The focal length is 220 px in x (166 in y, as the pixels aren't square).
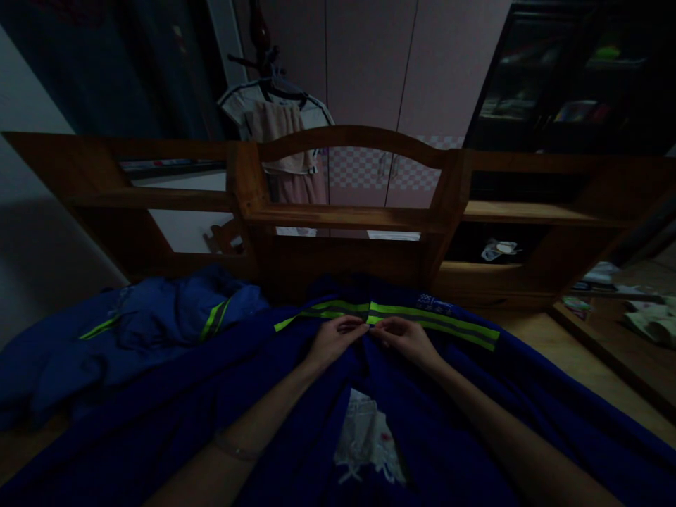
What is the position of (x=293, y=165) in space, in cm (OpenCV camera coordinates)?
(-22.7, -60.6, 115.5)

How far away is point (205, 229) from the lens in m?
0.96

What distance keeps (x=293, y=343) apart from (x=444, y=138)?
157.4 cm

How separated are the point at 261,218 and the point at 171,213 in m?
0.69

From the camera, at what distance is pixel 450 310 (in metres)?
0.37

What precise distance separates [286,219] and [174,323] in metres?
0.30

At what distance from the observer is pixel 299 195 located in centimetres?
132.7

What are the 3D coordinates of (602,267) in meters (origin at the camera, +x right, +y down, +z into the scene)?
(1.656, 0.116, 1.243)

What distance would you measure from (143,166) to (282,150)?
73.9 cm

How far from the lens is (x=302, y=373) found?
0.29 meters

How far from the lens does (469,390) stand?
0.28 meters

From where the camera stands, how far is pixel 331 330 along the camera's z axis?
36.4 cm

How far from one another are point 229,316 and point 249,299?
47 mm

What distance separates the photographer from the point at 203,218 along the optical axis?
0.92 metres

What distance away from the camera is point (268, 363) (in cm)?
33.9

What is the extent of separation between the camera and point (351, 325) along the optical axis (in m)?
0.41

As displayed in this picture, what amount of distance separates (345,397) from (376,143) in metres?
0.54

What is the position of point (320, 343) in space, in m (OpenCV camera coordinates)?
(-0.027, 0.185, 0.339)
